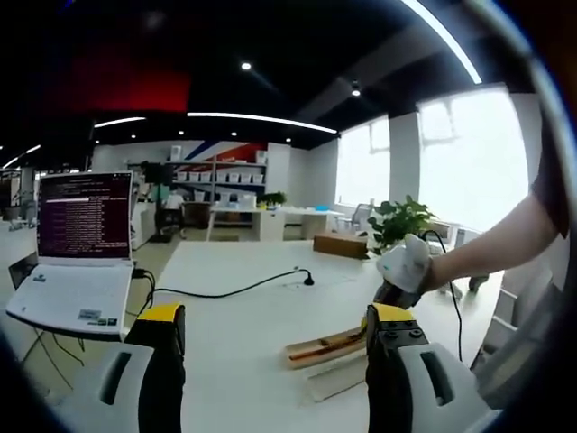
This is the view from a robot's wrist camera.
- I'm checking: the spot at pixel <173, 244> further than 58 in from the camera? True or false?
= true
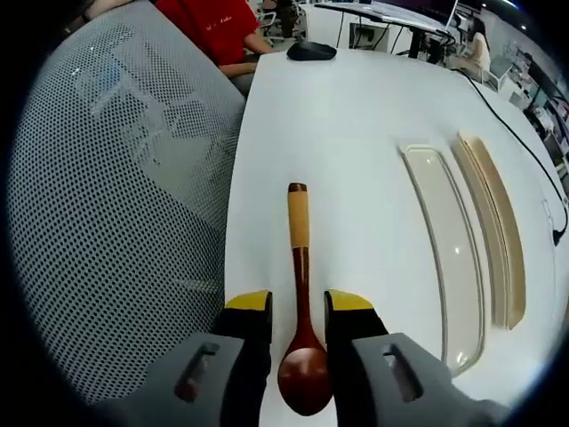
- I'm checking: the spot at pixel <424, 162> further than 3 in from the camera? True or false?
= true
